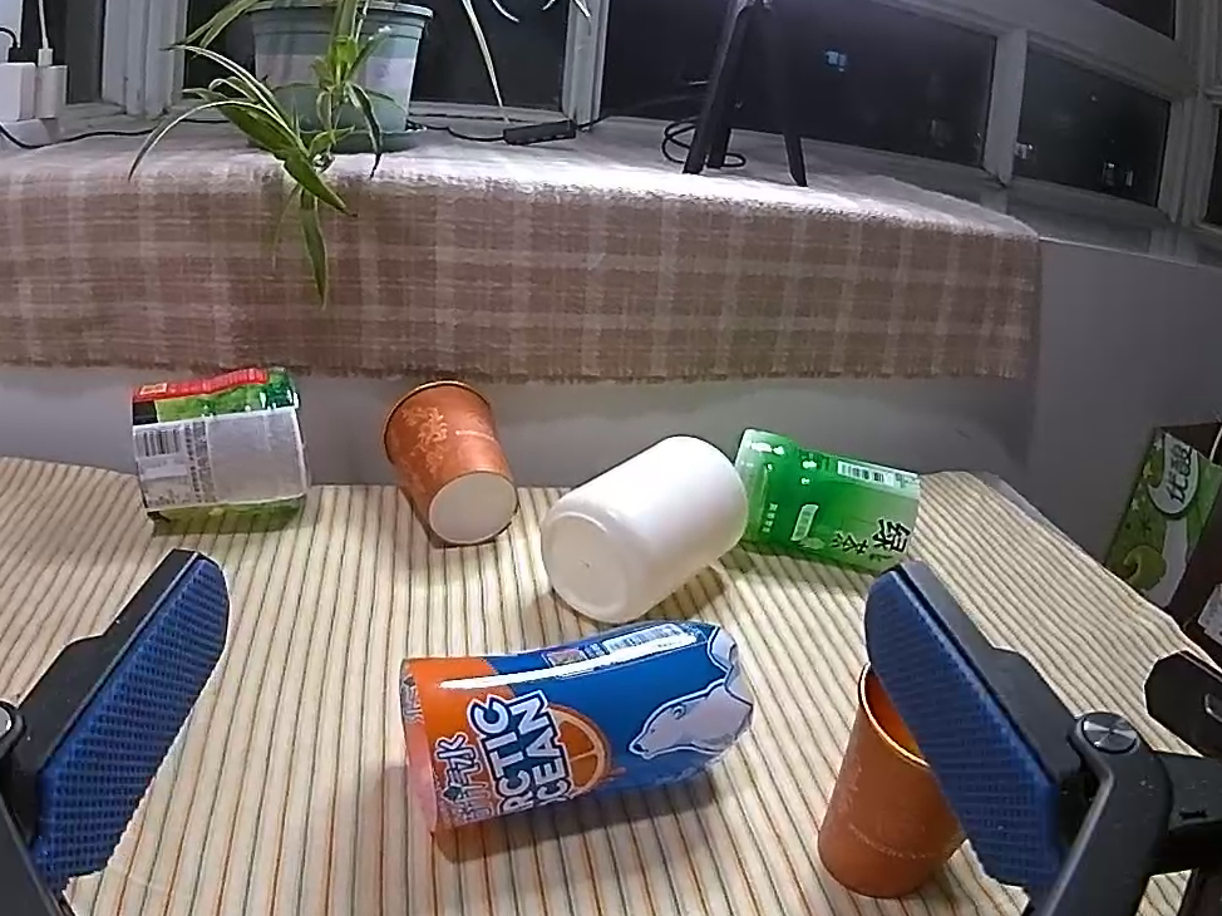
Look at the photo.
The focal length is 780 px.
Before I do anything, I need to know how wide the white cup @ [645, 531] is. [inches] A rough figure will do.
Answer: It's about 3 inches across.
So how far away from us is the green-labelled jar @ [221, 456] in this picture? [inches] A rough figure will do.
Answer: 15 inches from the camera.
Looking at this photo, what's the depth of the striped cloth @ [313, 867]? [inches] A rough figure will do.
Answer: 9 inches.
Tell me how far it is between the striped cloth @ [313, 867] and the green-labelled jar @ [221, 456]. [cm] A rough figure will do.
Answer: Approximately 23 centimetres.
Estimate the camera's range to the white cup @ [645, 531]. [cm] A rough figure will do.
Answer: Roughly 35 centimetres from the viewpoint.
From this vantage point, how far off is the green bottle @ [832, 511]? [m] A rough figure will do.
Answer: Close to 0.42 metres.
